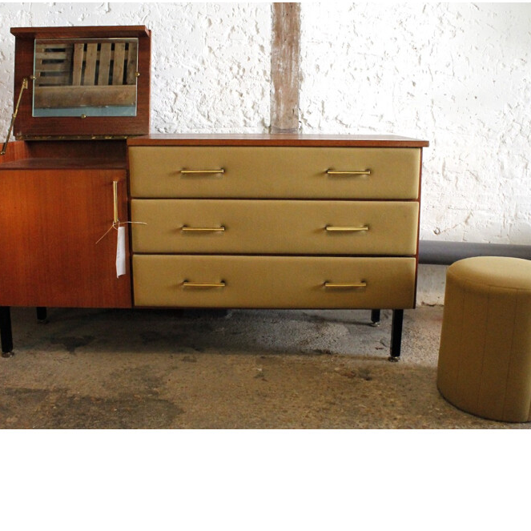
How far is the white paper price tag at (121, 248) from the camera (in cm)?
219.9
